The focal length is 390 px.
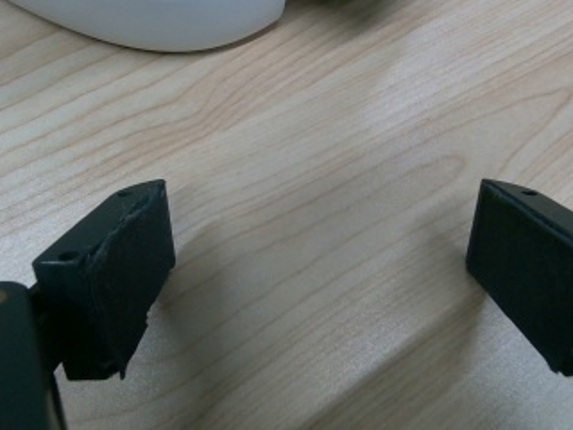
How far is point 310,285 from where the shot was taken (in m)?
0.101

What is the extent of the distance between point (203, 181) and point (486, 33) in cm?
11.5

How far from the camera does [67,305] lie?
2.48 inches

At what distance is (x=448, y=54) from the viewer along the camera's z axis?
0.135m

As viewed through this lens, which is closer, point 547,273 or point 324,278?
point 547,273

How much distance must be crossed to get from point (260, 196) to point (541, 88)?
10.2 centimetres

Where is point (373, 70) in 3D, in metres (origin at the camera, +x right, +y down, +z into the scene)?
(0.030, -0.049, 0.132)

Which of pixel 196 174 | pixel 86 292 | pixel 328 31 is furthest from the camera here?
pixel 328 31

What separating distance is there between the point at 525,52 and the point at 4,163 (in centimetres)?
17.6

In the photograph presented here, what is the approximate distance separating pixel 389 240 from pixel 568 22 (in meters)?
0.115

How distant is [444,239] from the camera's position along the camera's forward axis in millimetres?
106

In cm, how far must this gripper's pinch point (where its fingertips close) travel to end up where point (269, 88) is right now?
5.1

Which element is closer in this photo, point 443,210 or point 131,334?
point 131,334

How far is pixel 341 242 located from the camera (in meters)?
0.106

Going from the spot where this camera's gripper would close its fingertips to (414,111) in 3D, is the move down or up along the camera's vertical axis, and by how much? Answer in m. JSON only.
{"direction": "up", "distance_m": 0.035}

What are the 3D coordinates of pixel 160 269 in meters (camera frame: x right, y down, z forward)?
(-0.028, 0.012, 0.086)

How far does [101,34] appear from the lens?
0.133m

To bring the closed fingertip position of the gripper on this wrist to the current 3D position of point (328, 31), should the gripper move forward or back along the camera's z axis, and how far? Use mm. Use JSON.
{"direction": "forward", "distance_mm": 29}

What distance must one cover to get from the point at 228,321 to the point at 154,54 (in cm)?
9.6

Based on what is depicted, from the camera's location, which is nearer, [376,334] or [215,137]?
[376,334]

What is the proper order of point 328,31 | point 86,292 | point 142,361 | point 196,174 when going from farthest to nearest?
point 328,31 → point 196,174 → point 142,361 → point 86,292

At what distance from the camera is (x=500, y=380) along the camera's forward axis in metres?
0.091

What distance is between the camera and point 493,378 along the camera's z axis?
9.1cm

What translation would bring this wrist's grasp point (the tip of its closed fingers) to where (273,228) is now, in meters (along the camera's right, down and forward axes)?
(-0.016, 0.002, -0.003)

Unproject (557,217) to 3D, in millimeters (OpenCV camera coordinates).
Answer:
(52, 1, 73)

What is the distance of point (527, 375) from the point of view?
9.1 cm

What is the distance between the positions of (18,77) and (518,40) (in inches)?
6.88
